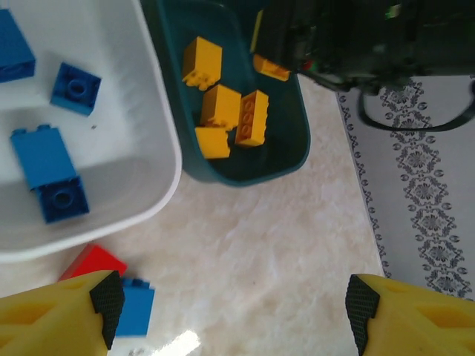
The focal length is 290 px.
the orange lego at (x=203, y=55) distance to camera: 310 millimeters.
the white bin at (x=122, y=147) approach-axis distance ahead of gripper: 194 millimeters.
sideways and up-down TCP shift to the orange lego at (x=203, y=55): Left by 34 millimeters, then up by 56 millimeters.
the white bin at (x=122, y=147) L/R of the fingertips: Left.
